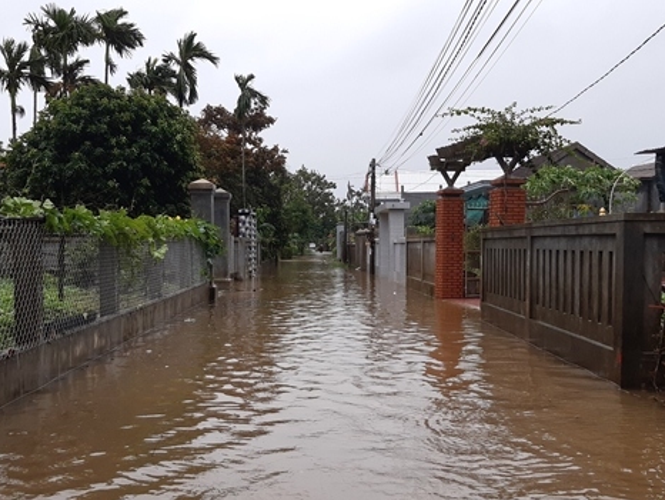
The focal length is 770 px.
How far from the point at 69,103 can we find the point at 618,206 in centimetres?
1500

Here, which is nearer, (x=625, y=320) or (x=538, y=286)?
(x=625, y=320)

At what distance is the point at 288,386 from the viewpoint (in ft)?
26.0

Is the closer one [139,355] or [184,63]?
[139,355]

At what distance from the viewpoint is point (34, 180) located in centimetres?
2136

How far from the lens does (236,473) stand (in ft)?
16.2

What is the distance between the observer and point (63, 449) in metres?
5.47

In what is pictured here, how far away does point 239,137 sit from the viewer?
42.5 metres

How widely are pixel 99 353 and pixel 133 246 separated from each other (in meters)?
2.40

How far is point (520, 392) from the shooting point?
7.68 meters

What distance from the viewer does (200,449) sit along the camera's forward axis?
217 inches

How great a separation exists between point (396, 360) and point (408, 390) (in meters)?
1.93

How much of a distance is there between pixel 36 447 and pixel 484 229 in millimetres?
10450

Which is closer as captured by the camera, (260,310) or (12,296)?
(12,296)

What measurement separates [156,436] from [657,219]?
5.02 m

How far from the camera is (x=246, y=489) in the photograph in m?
4.63

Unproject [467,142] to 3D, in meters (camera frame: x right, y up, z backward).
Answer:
(3.33, 2.67, -19.48)

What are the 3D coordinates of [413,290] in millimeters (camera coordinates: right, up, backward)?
(2405, -1224, -23344)

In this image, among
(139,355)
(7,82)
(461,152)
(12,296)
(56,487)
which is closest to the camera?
(56,487)

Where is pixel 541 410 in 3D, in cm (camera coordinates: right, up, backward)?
(183, -141, -685)

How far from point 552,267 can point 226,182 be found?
110 ft

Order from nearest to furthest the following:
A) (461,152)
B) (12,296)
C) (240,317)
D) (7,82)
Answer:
(12,296)
(240,317)
(461,152)
(7,82)

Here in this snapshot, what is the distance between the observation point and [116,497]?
4.44 meters
